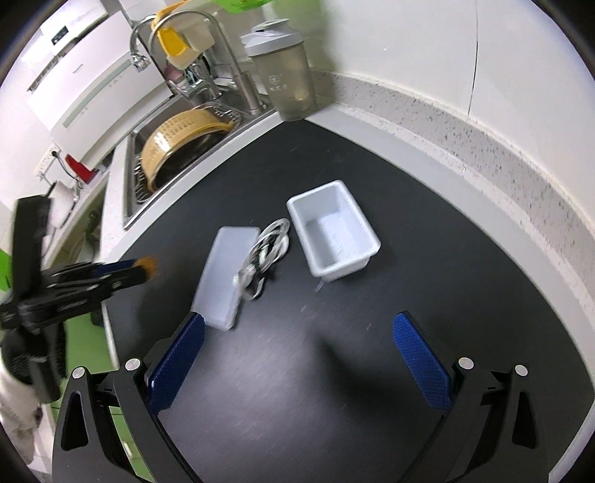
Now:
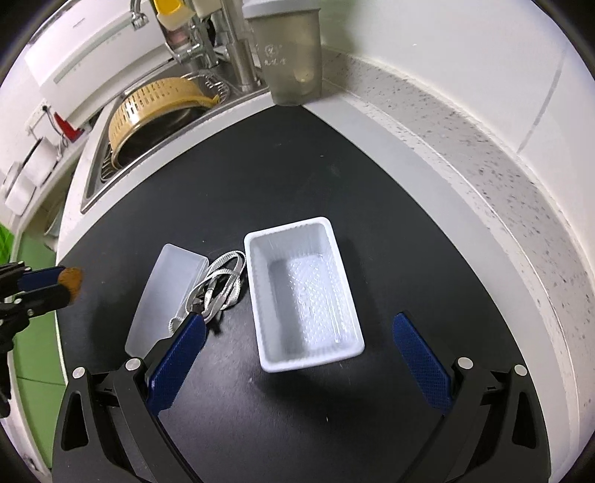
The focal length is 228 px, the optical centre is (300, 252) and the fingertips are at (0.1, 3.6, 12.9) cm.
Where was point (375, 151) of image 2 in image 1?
[366, 141]
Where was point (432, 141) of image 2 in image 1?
[406, 125]
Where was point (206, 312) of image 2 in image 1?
[261, 265]
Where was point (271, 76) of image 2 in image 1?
[277, 99]
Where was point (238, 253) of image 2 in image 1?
[282, 220]
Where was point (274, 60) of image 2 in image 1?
[277, 87]
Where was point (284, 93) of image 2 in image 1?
[289, 111]
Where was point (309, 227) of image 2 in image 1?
[330, 188]
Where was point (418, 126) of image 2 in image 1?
[394, 116]
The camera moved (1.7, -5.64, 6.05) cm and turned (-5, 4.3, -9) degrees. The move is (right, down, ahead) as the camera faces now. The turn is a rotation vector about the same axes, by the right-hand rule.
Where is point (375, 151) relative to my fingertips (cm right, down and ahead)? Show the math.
Same point in image 1: (366, 141)
Lens distortion: too large to triangulate
Depth by eye ≈ 20.3 cm
Right of the camera ≈ 7.5 cm
Down from the camera ≈ -10.2 cm
Offset = (right, down, depth) - fingertips = (7.5, -10.2, 20.3) - (0.1, 3.6, 12.9) = (7.4, -13.8, 7.4) cm
If I closed now, would that point be between the fingertips? no
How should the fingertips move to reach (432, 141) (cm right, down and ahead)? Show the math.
Same point in image 1: (406, 125)
Lens distortion: too large to triangulate
Depth by eye ≈ 19.0 cm
Right of the camera ≈ 13.9 cm
Down from the camera ≈ -11.7 cm
Offset = (right, down, depth) - fingertips = (13.9, -11.7, 19.0) - (0.1, 3.6, 12.9) = (13.8, -15.3, 6.1) cm
If I closed now, would that point be between the fingertips? no
